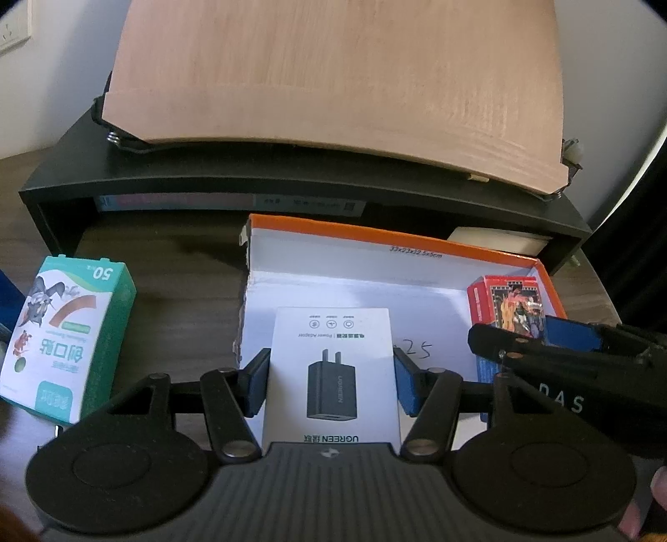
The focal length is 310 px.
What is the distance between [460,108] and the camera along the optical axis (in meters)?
0.192

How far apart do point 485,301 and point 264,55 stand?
20.3 cm

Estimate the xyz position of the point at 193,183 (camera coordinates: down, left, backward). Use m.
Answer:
(-0.054, 0.074, -0.148)

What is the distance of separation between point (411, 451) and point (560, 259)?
0.325 m

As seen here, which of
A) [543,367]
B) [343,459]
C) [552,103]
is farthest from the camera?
[552,103]

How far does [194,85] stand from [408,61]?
14.3 cm

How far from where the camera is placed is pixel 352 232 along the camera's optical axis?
0.187m

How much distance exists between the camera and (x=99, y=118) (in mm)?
127

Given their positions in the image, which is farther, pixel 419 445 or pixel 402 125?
pixel 402 125

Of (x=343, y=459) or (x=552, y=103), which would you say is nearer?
(x=343, y=459)

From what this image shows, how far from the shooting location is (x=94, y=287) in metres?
0.140

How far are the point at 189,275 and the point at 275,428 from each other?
5.08 inches

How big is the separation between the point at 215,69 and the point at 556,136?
0.303 metres

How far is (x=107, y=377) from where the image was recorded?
13.4 cm

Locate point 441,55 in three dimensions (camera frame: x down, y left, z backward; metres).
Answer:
(-0.170, -0.081, -0.175)

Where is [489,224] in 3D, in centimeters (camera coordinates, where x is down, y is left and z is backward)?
(-5.4, -13.9, -24.9)

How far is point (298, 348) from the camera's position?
138 mm

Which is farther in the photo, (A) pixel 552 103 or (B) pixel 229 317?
(A) pixel 552 103

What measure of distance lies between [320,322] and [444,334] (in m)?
0.107

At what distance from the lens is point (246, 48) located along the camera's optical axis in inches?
5.76

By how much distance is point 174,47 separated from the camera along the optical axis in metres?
0.133

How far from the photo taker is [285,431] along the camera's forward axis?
11.2 centimetres

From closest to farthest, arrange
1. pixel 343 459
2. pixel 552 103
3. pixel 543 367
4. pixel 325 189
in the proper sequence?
1. pixel 343 459
2. pixel 543 367
3. pixel 325 189
4. pixel 552 103
